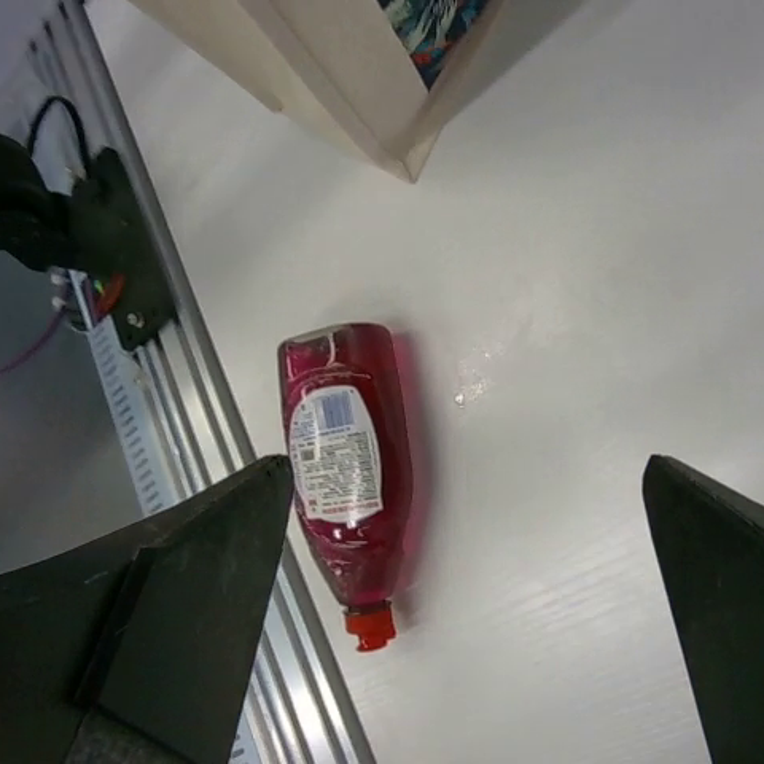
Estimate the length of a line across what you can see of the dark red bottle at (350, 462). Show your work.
True size ~ 20.4 cm
Opposite edges: (331, 326), (376, 647)
Size in the image = sqrt((376 - 331)**2 + (647 - 326)**2) = 324 px
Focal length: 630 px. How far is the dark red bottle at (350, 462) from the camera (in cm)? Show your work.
Distance = focal length * true size / size in the image = 630 * 20.4 / 324 = 39.7 cm
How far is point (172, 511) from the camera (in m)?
0.107
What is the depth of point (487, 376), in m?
0.395
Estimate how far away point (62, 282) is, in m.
0.617
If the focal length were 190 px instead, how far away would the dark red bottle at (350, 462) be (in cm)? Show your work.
Distance = focal length * true size / size in the image = 190 * 20.4 / 324 = 12.0 cm
